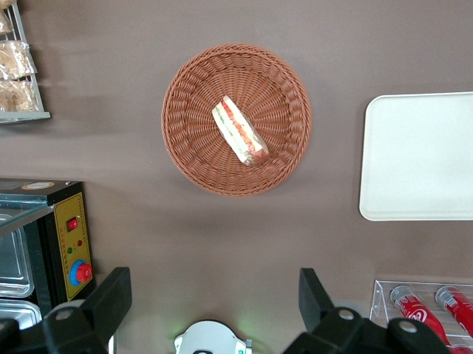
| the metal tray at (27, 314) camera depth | 62.9 centimetres. |
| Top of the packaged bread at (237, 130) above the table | 12.8 centimetres. |
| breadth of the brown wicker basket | 29.0 centimetres. |
